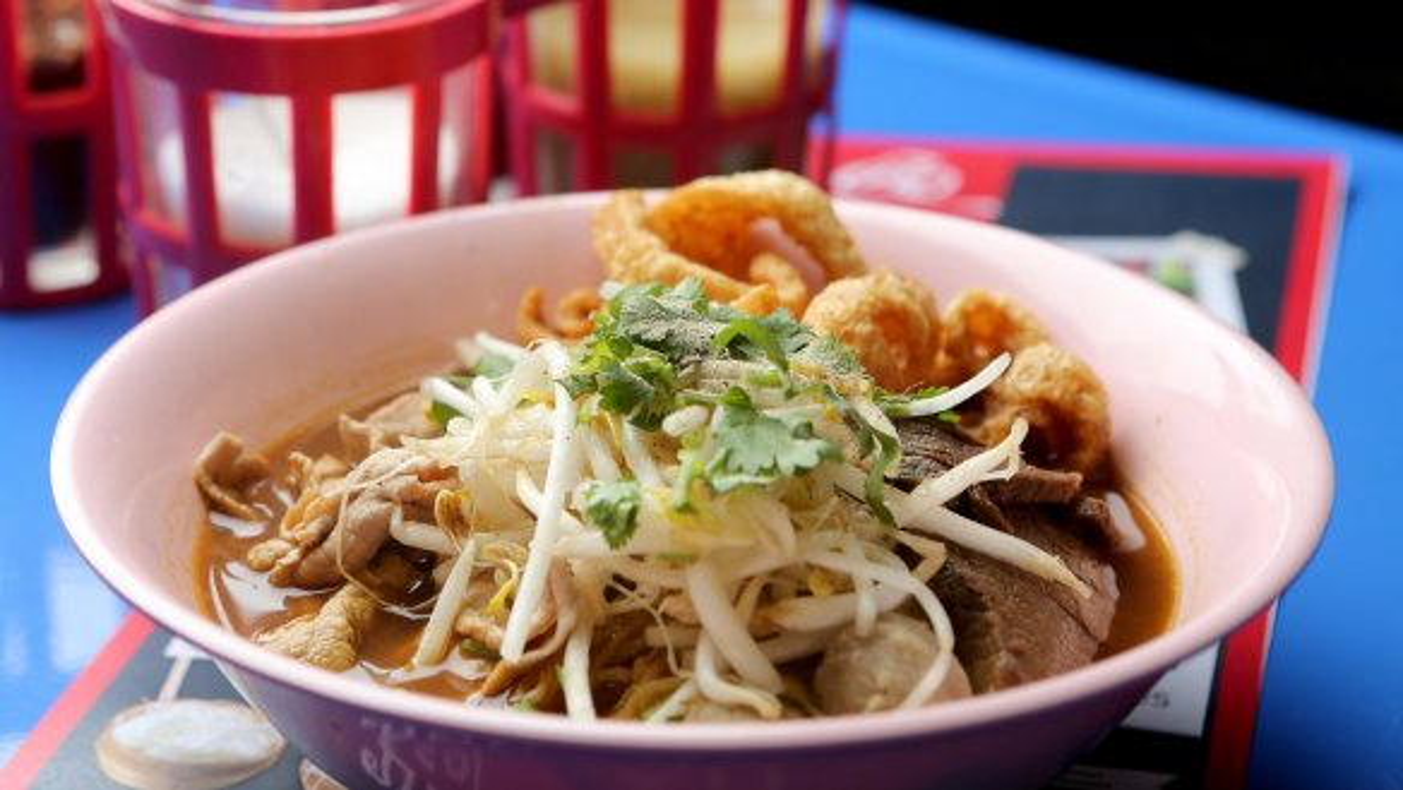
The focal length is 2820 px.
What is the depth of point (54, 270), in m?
0.620
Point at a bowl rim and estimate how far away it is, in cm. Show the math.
Pixel: (733, 731)
Edge pixels: (61, 510), (1300, 567)
Span in pixels = √((1300 - 61)² + (567 - 510)²) = 1240 px
Physical span ≈ 16.3 cm
Distance from the camera = focal length × physical span / span in pixels = 2820 × 16.3 / 1240 = 37.1 cm
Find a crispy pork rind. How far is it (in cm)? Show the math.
Pixel: (724, 241)
Edge pixels: (529, 296), (851, 238)
Span in pixels = √((851 - 529)² + (296 - 238)²) = 327 px
Physical span ≈ 5.9 cm
Distance from the camera = focal length × physical span / span in pixels = 2820 × 5.9 / 327 = 50.9 cm
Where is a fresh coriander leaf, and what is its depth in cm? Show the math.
Pixel: (762, 445)
Edge pixels: (714, 445), (837, 447)
Span in pixels = √((837 - 714)² + (447 - 445)²) = 123 px
Physical span ≈ 1.7 cm
Distance from the camera = focal length × physical span / span in pixels = 2820 × 1.7 / 123 = 39.0 cm
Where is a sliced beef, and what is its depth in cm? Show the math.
Pixel: (1010, 594)
Edge pixels: (938, 421), (1065, 671)
Span in pixels = √((1065 - 938)² + (671 - 421)²) = 280 px
Physical span ≈ 4.2 cm
Distance from the camera = focal length × physical span / span in pixels = 2820 × 4.2 / 280 = 42.3 cm
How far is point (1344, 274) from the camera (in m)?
0.626
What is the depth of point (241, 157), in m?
0.556
